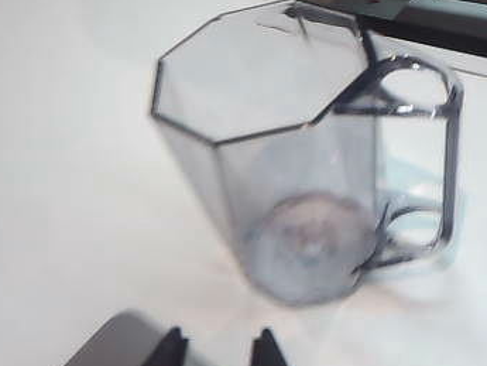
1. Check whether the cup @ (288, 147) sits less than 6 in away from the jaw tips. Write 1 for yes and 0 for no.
1
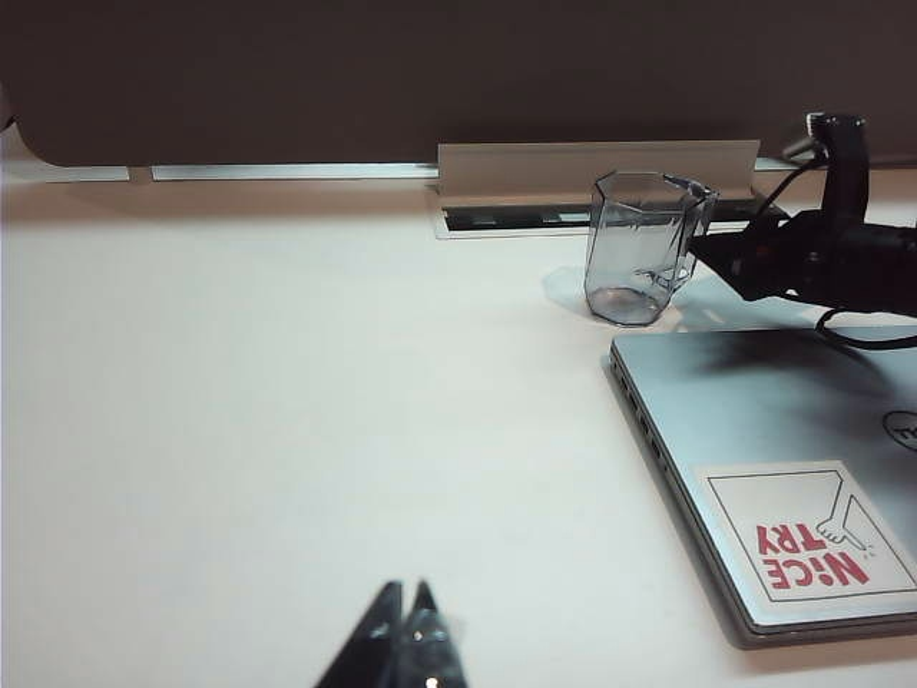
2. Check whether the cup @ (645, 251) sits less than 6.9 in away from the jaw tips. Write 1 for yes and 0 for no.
0
